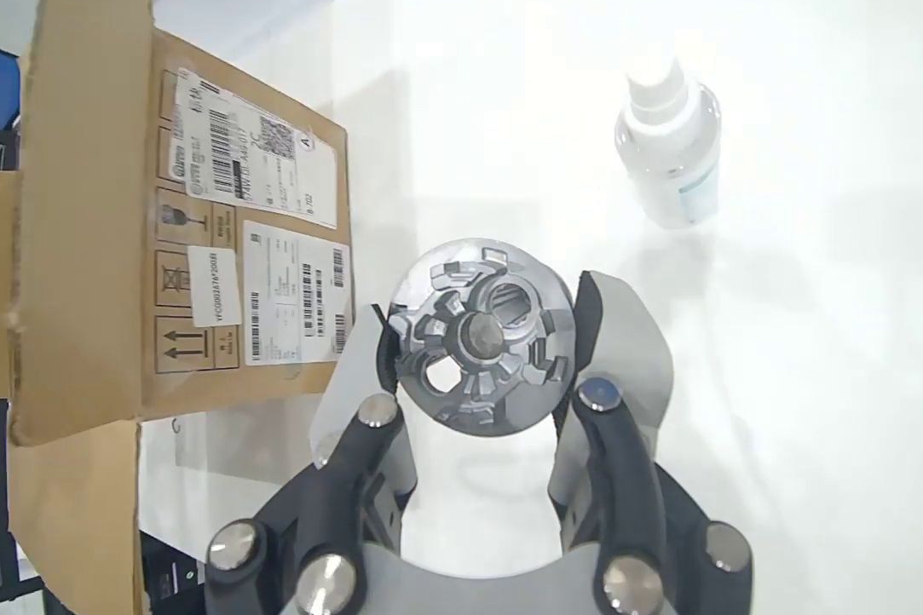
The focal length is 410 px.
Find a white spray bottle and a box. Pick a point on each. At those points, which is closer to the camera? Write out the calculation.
White spray bottle: at (671, 155), depth ≈ 15.4 cm
Box: at (247, 213), depth ≈ 28.0 cm
Comparison: 15.4 < 28.0
Answer: white spray bottle
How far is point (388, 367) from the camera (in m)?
0.105
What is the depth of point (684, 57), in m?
0.243
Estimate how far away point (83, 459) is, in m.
0.231
